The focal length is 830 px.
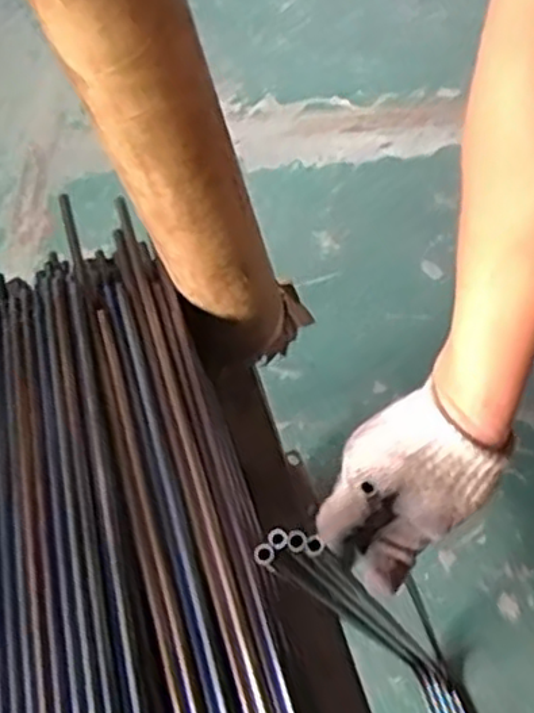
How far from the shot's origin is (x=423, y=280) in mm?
1485

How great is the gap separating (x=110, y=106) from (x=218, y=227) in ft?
0.46

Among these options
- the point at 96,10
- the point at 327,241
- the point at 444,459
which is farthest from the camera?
the point at 327,241

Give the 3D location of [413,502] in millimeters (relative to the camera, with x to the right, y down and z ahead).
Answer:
(93, 91, 517)

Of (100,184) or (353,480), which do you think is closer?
(353,480)

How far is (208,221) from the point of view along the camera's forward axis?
2.055 ft

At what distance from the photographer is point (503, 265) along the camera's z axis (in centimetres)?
47.1

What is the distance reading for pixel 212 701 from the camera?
739 mm

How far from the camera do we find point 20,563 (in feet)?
2.48

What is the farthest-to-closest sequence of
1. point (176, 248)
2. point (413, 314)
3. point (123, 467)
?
point (413, 314), point (123, 467), point (176, 248)

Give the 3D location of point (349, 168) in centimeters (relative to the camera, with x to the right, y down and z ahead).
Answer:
(16.9, -37.8, 165.3)

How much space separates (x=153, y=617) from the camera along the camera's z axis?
2.466 feet

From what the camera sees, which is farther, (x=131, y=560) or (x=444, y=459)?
(x=131, y=560)

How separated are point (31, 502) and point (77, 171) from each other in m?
1.17

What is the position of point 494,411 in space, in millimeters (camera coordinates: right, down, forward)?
(142, 34, 505)

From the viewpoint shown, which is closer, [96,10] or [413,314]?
[96,10]

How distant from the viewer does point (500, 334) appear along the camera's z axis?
49.0 centimetres

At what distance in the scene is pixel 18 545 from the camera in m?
0.75

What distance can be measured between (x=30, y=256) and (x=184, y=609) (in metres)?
1.07

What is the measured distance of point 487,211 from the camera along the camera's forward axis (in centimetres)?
46.3

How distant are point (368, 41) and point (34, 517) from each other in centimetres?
143.4

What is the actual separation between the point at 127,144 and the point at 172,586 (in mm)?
398

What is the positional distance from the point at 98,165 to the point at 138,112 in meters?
1.33
